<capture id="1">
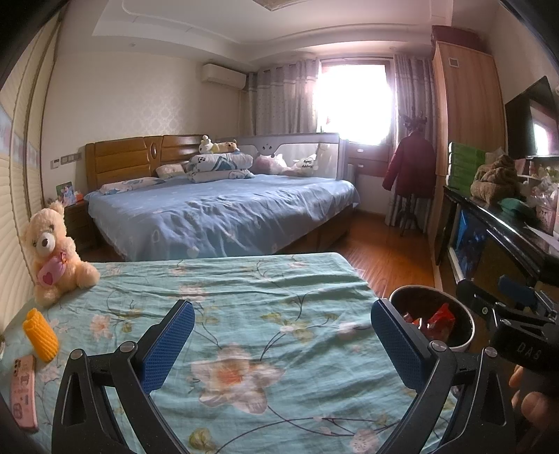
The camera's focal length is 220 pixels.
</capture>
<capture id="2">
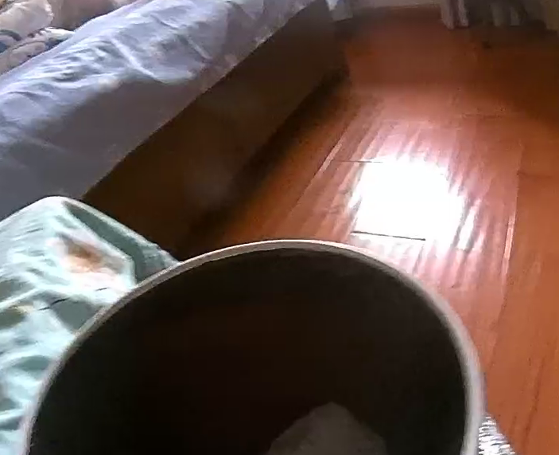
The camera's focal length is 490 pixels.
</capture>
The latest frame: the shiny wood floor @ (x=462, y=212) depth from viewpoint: 39.9 in
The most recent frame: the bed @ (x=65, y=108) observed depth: 30.3 in
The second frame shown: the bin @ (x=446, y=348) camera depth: 7.5 in
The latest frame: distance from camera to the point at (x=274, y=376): 11.2 in
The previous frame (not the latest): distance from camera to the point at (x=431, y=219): 74.2 in
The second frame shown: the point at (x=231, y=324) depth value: 10.8 in
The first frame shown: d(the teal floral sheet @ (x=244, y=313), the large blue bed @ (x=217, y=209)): 18.7 in
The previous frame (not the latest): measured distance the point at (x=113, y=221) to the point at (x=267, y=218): 29.7 in
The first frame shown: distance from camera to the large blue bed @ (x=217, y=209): 28.4 in
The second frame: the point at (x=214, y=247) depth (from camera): 44.2 in
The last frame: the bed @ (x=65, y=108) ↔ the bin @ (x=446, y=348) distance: 30.0 in
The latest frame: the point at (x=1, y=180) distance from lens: 26.4 in
